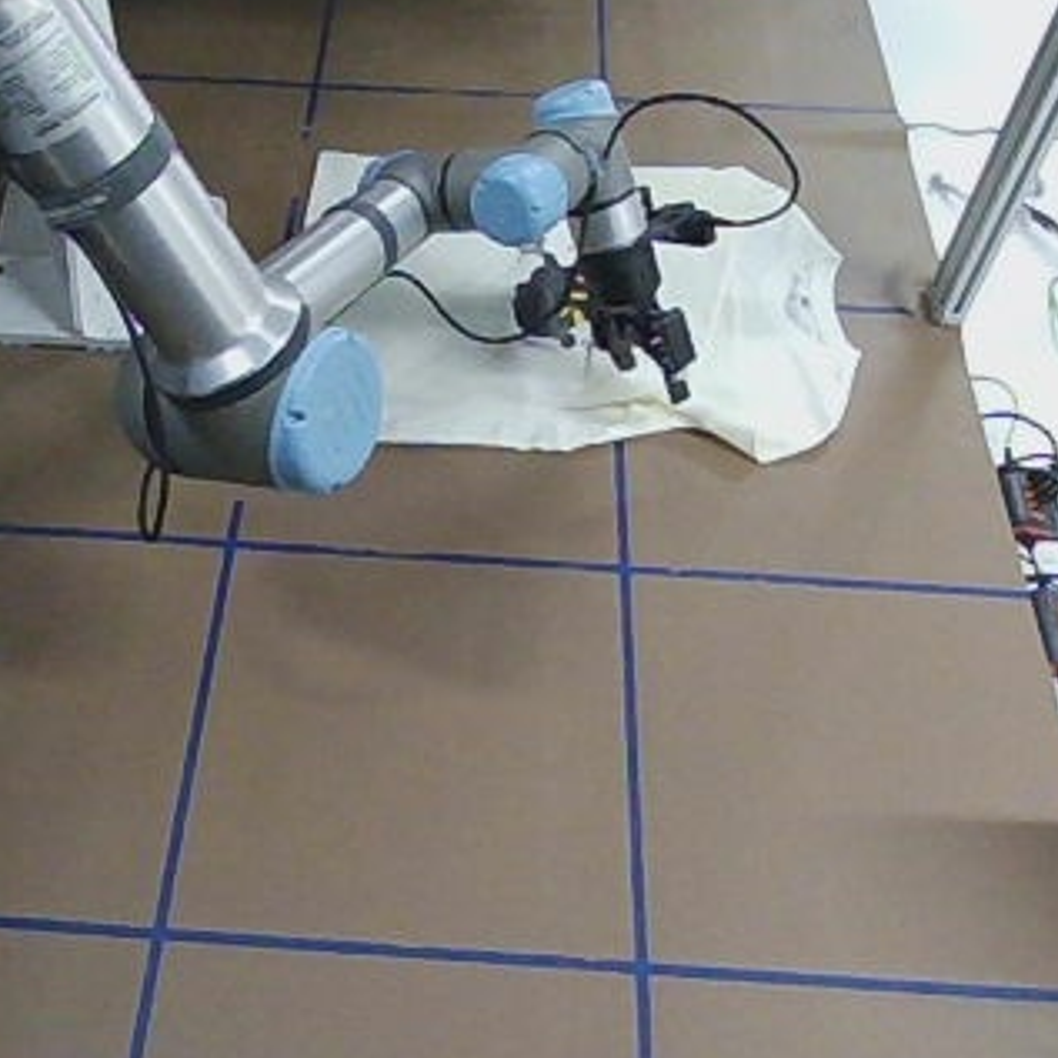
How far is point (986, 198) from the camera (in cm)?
130.1
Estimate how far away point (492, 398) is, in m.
1.366
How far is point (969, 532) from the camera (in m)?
1.262
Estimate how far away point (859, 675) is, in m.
1.167
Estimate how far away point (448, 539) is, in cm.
125.8
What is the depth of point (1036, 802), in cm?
108.8
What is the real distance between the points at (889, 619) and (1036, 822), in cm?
22.9
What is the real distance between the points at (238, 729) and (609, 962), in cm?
38.4
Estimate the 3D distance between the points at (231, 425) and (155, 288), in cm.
10.8
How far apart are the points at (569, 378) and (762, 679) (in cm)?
41.5
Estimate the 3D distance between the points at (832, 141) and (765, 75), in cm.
16.6
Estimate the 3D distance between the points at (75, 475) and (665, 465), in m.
0.628
